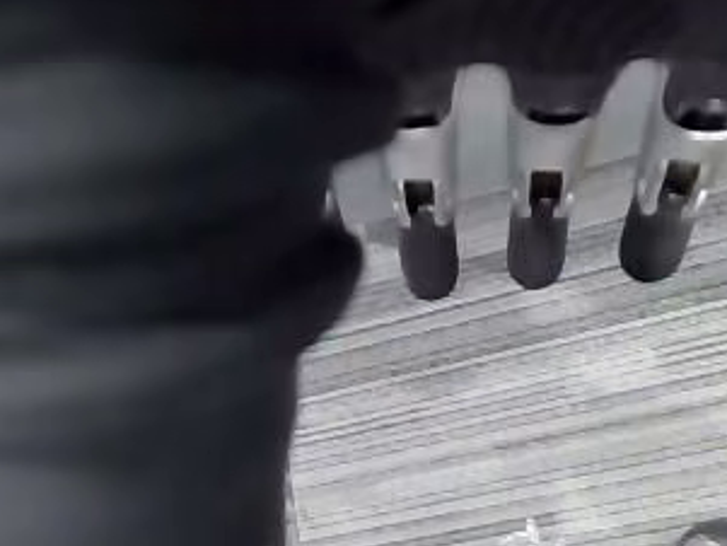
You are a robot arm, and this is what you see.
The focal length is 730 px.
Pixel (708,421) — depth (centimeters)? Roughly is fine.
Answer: 54
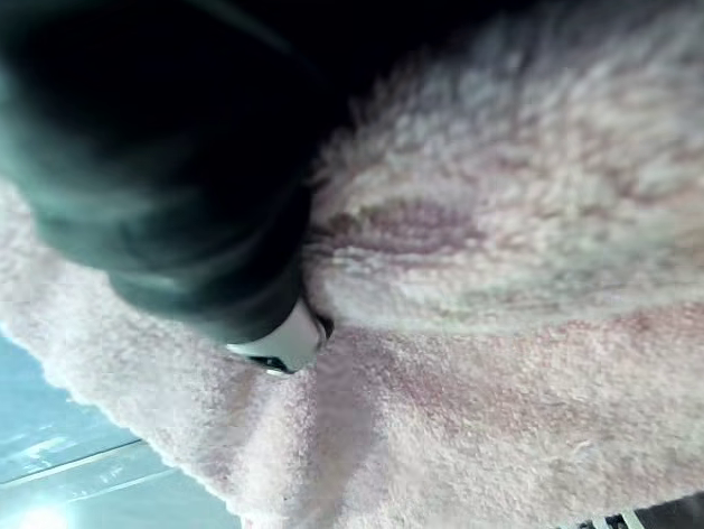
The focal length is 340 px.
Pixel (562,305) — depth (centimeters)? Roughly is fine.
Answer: 11
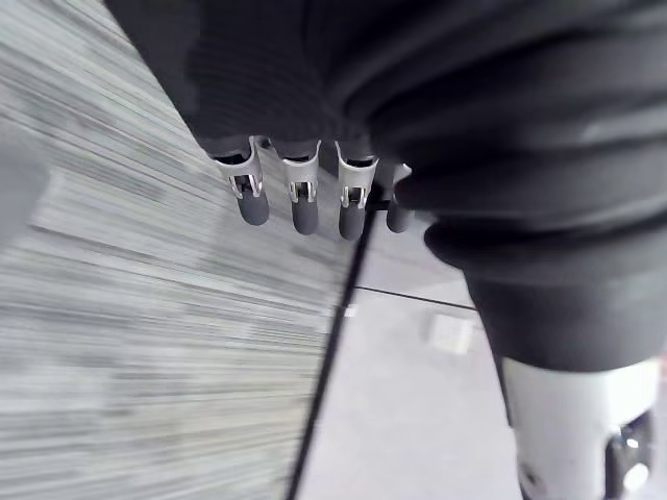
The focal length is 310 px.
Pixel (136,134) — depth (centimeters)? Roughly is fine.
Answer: 55
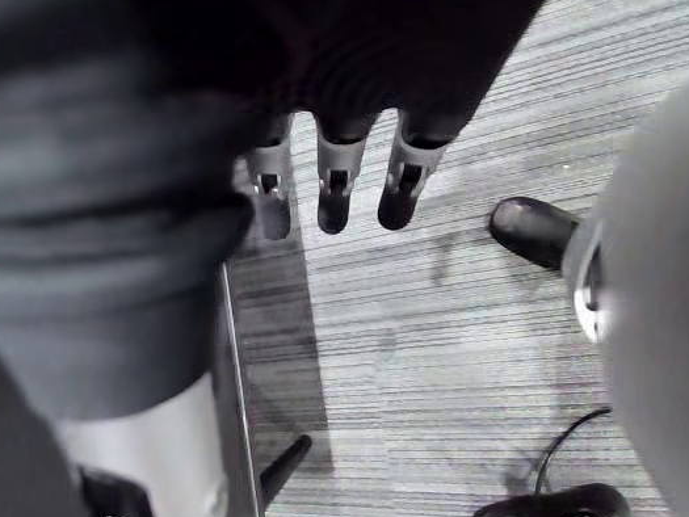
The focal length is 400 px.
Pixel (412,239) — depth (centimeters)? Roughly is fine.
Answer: 57
